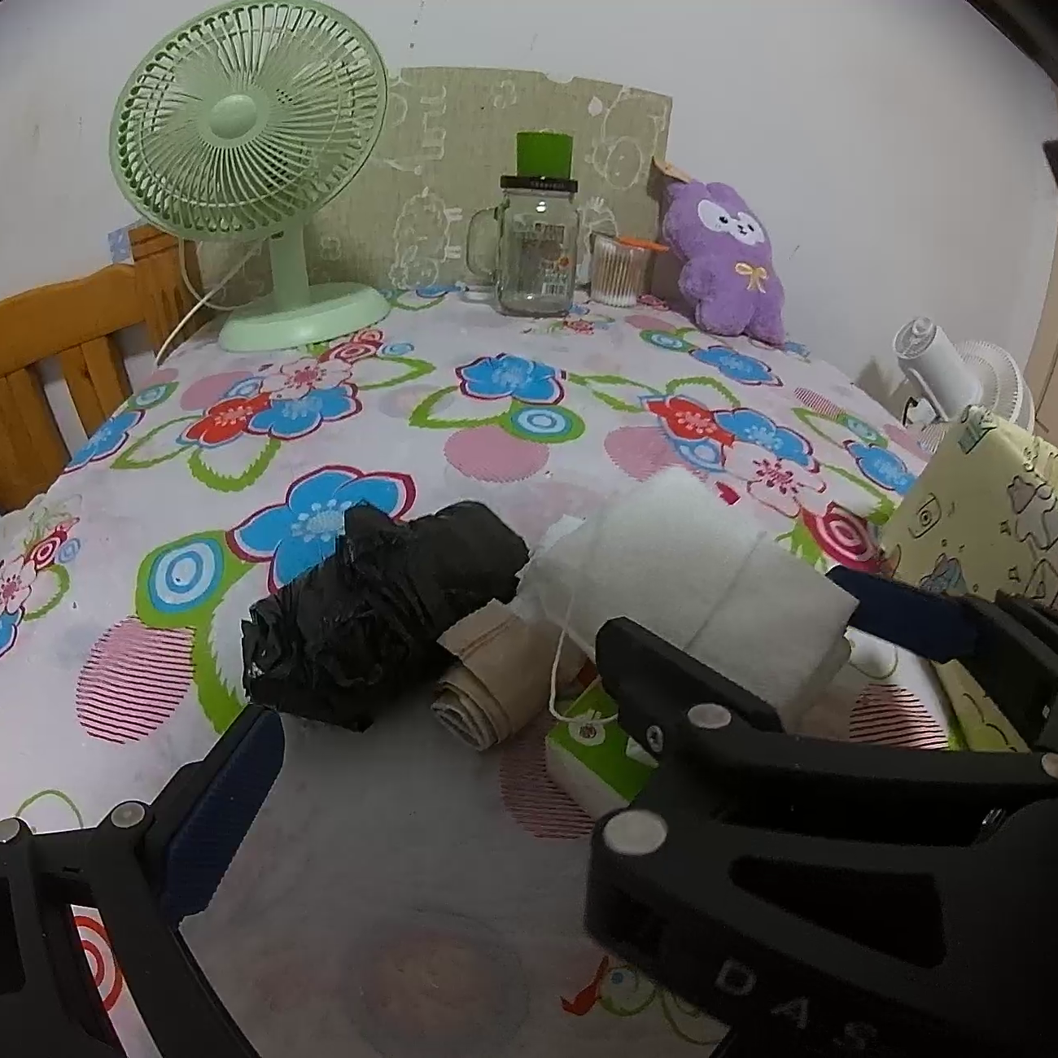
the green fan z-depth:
24.0 centimeters.
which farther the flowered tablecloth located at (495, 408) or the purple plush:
The purple plush.
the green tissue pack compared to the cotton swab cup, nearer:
The green tissue pack.
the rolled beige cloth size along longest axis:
4.5 centimeters.
